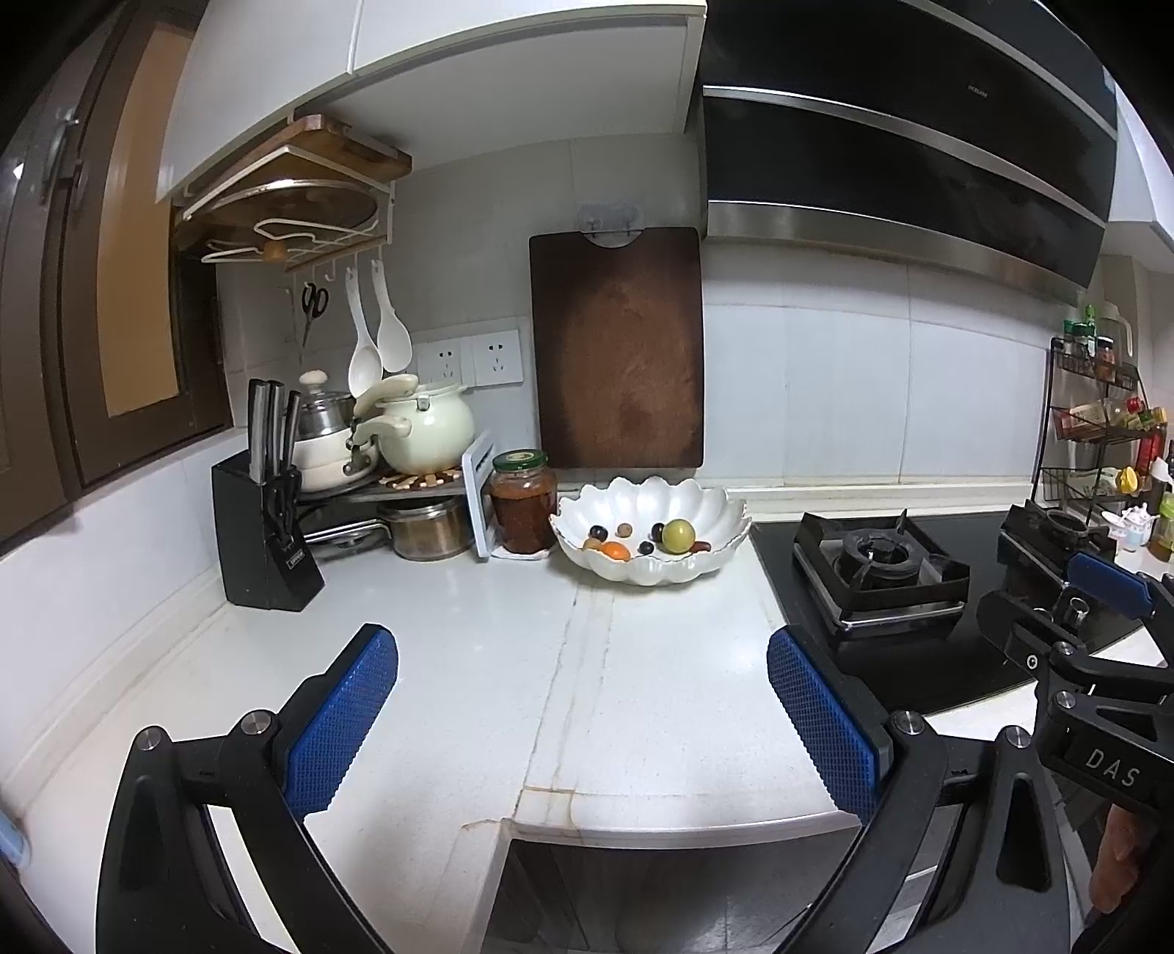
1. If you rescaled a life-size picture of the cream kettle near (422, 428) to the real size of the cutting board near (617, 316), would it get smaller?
no
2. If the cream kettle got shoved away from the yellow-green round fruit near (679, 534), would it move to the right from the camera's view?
no
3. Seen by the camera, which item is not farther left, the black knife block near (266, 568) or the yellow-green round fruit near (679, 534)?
the yellow-green round fruit
